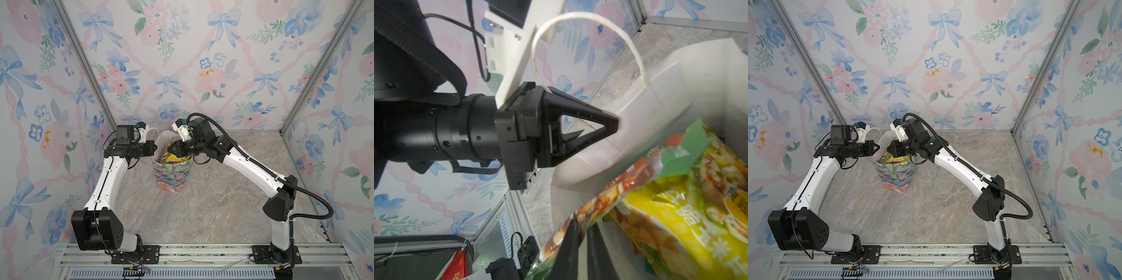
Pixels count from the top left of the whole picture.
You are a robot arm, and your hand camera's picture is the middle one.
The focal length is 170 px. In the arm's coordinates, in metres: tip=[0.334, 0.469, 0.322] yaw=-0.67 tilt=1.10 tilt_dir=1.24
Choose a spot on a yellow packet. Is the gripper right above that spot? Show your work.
Yellow packet: at (704, 216)
Spot straight below the gripper: (638, 232)
Offset right in the picture ≈ 0.062 m
Offset up in the picture ≈ 0.009 m
Picture right, in the arm's axes = (cos(yaw), sin(yaw)) = (cos(-0.67), sin(-0.67)) = (0.784, -0.621)
Picture up, in the arm's axes = (-sin(yaw), cos(yaw)) = (0.621, 0.784)
Move = offset right × picture right + offset up × picture up = 0.062 × (0.784, -0.621) + 0.009 × (0.621, 0.784) = (0.054, -0.031) m
Goal = tip + move = (0.334, 0.469) + (0.054, -0.031) = (0.388, 0.438) m
Length of the move = √(0.054² + (-0.031)²) = 0.062 m
Lined up (within 0.02 m)? 0.062 ≥ 0.02, so no
